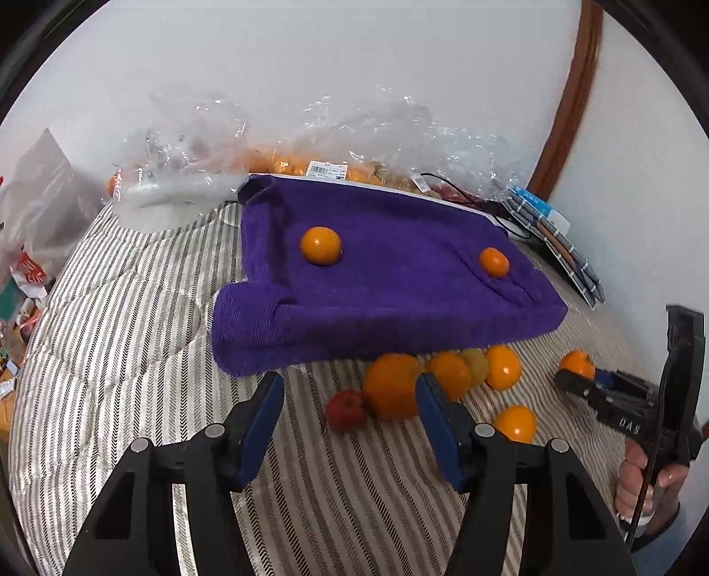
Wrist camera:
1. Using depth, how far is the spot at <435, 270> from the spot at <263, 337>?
approximately 200 millimeters
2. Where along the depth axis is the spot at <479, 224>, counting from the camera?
approximately 362 millimeters
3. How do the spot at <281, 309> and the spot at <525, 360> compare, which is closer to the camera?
the spot at <281, 309>
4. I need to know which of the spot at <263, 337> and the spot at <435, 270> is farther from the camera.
the spot at <435, 270>
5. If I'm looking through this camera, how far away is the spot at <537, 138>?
approximately 508 millimeters
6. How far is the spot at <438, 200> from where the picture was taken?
approximately 369 millimeters
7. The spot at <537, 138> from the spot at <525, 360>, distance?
approximately 682 millimeters
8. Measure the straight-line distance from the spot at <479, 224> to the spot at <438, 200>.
approximately 72 millimeters
